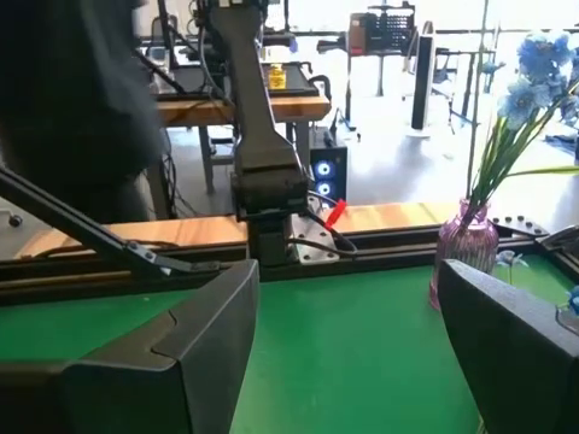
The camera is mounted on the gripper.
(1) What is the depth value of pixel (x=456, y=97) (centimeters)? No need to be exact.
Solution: 407
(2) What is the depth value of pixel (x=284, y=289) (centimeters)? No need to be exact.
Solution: 47
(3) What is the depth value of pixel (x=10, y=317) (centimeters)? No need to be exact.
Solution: 45
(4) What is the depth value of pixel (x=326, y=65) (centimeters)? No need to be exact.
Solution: 374
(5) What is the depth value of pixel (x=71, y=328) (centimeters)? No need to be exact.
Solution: 43
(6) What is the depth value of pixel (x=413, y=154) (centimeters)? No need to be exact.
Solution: 321
